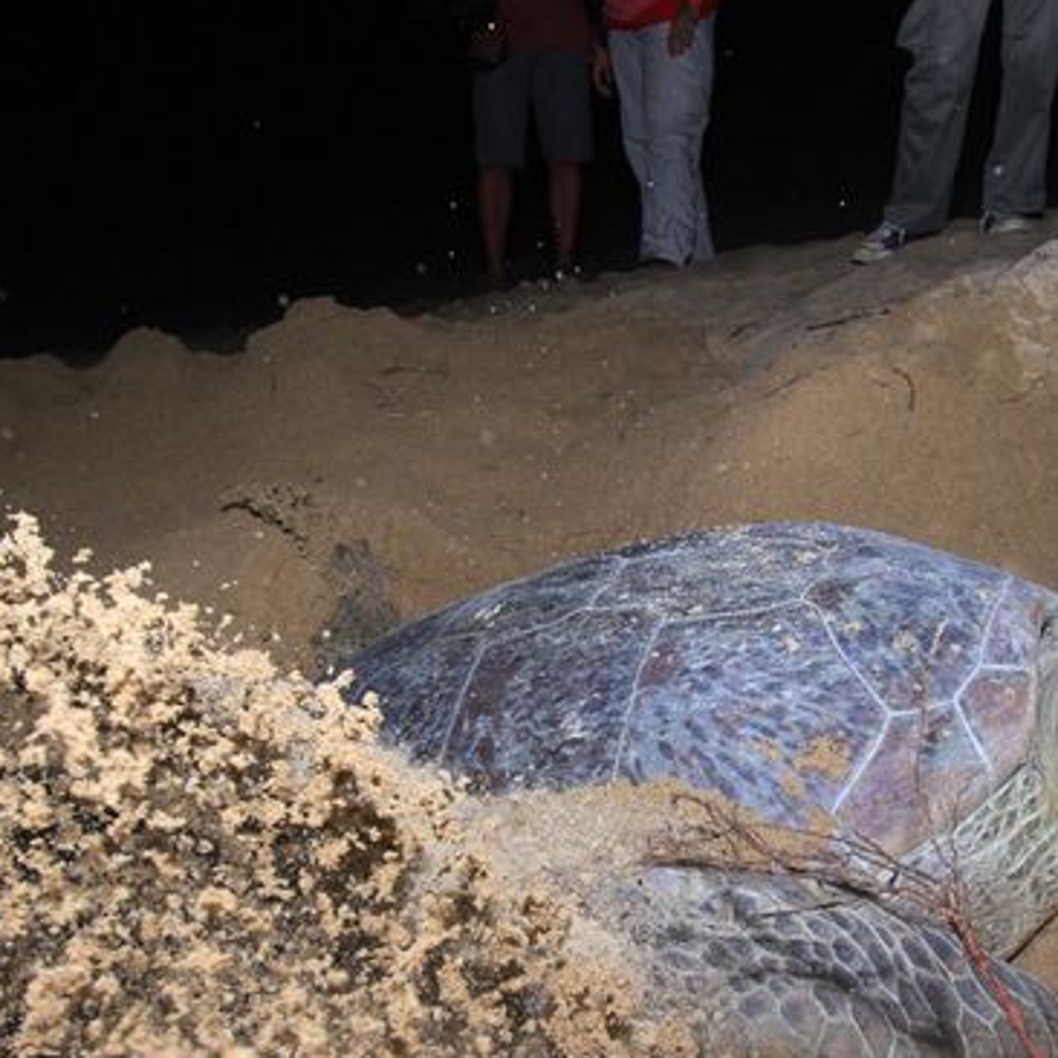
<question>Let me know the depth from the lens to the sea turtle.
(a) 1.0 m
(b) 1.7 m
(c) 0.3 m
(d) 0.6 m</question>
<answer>b</answer>
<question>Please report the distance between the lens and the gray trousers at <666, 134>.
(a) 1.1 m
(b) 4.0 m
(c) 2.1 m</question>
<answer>b</answer>
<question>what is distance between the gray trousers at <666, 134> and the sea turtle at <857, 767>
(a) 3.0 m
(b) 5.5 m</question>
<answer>a</answer>
